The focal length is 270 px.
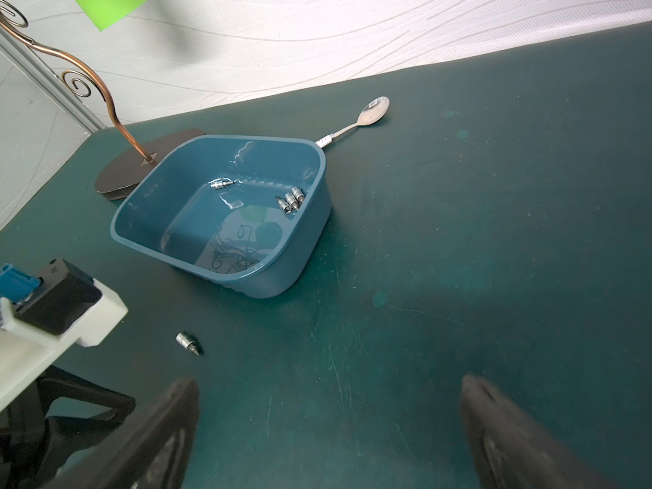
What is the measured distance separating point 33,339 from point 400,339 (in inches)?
9.48

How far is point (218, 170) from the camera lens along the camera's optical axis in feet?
1.276

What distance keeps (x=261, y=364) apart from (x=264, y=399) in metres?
0.027

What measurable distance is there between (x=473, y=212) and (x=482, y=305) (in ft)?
0.306

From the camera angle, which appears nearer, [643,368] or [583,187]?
[643,368]

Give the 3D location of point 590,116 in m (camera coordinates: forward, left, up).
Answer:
(0.309, -0.294, 0.133)

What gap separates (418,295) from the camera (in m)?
0.246

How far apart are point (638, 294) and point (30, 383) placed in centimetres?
41.2

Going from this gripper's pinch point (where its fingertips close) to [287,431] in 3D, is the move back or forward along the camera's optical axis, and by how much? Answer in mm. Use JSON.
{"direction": "forward", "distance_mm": 117}

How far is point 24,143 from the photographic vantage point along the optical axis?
56.0 centimetres

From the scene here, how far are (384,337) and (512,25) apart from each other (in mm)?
457

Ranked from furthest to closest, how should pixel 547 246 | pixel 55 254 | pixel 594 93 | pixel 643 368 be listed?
1. pixel 55 254
2. pixel 594 93
3. pixel 547 246
4. pixel 643 368

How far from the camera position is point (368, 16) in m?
0.415

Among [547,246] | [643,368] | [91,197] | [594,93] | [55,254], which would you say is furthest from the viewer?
[91,197]

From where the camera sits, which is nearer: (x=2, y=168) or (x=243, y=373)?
(x=243, y=373)

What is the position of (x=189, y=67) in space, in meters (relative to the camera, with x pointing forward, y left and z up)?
(0.507, 0.258, 0.311)

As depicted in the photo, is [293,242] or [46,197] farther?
[46,197]

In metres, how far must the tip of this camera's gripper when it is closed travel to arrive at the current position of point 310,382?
0.144

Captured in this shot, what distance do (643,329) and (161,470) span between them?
291 mm

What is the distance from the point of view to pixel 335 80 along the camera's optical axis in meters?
0.492

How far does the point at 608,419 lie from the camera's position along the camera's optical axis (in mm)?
174

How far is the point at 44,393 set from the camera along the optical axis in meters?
0.168

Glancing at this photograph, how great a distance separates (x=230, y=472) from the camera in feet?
0.680

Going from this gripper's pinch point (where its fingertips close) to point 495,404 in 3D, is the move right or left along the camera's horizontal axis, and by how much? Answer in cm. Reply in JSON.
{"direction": "right", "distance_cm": 5.0}

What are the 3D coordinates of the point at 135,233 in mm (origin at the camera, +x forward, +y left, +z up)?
(323, 229, 12)

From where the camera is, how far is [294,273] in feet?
0.889

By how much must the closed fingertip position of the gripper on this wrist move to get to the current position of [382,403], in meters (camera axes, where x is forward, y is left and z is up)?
(0.112, -0.043, -0.062)
